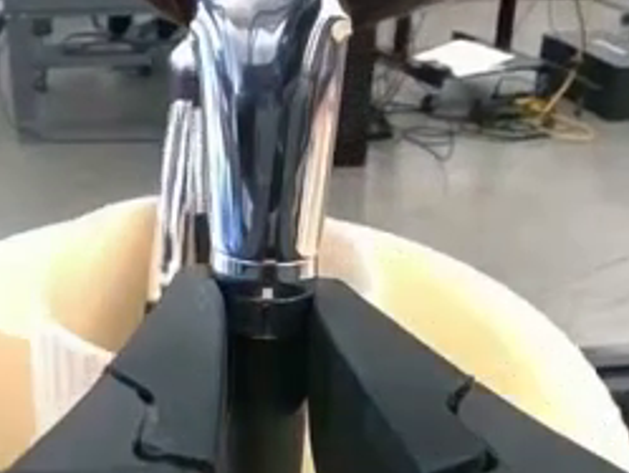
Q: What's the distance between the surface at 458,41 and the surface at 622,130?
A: 71.4cm
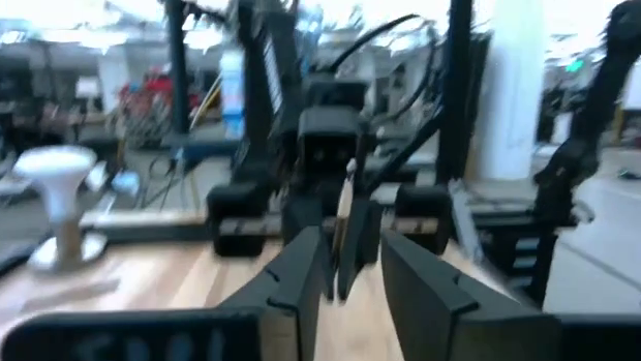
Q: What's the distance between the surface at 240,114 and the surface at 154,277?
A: 51.5cm
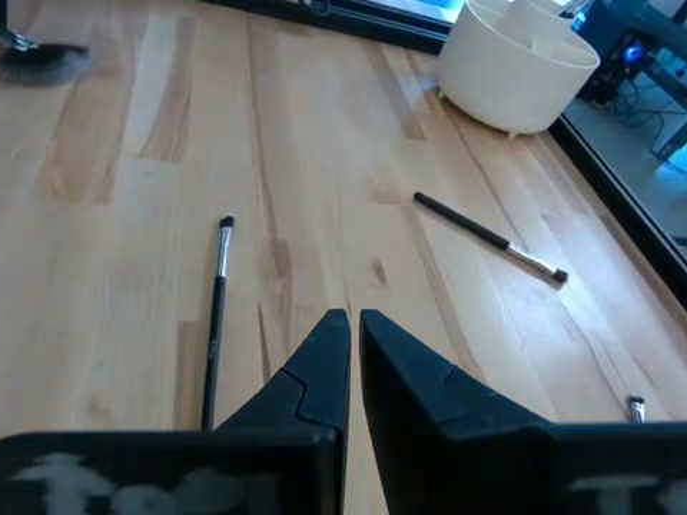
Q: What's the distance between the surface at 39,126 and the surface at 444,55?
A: 39.2cm
